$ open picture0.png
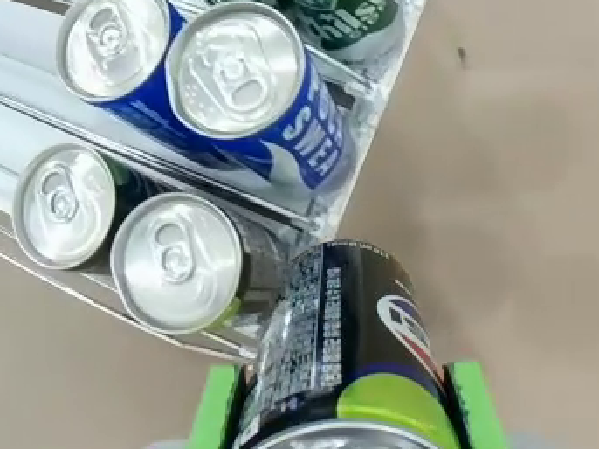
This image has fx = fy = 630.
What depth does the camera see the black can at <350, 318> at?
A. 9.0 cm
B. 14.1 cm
B

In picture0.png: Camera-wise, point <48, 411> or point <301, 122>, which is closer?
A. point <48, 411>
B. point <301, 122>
B

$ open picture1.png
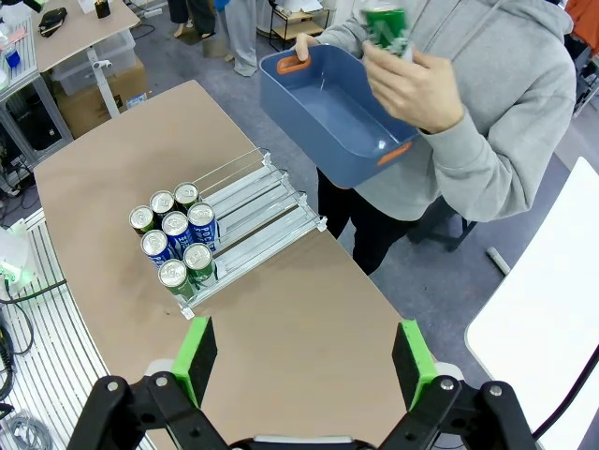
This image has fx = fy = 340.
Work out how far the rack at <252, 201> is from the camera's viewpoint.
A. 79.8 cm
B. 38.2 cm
A

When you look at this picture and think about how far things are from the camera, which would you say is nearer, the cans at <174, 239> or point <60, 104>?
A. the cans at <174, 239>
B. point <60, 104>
A

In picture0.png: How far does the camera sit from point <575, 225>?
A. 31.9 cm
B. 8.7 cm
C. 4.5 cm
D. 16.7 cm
A

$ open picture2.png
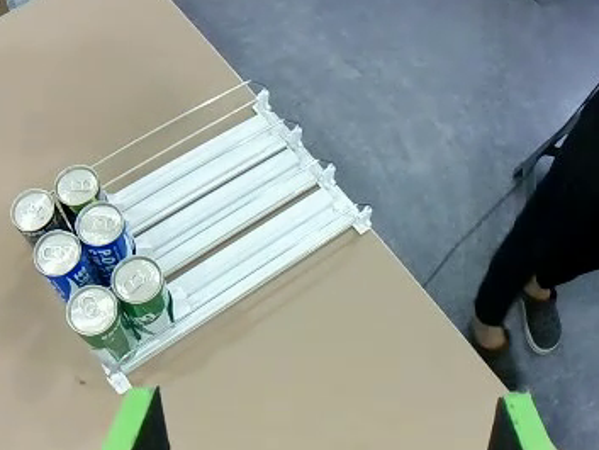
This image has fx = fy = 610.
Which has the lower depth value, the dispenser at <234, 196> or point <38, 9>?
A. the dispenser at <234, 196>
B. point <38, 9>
A

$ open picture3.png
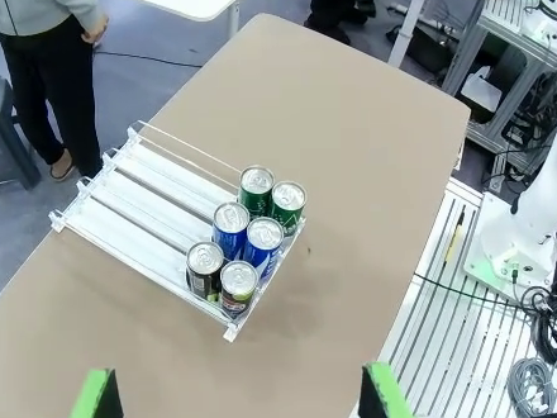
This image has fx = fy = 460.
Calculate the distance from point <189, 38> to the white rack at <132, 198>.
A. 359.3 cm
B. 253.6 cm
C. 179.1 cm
C

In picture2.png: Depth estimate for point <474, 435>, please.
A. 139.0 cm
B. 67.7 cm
B

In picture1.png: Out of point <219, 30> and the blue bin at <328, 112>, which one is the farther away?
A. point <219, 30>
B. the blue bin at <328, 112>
A

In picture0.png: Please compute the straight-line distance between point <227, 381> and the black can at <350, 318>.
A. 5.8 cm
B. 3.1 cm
B

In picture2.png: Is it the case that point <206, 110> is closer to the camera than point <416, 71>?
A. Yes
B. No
A

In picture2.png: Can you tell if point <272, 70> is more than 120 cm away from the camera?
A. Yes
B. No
A

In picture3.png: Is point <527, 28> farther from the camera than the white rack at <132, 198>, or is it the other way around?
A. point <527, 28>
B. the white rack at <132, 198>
A

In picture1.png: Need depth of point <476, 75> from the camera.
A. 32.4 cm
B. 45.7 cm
B

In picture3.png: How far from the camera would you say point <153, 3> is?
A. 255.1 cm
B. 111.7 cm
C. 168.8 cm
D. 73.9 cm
B

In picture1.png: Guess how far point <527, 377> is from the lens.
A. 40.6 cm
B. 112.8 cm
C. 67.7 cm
C

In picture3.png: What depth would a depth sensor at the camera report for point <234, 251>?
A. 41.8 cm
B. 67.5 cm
B

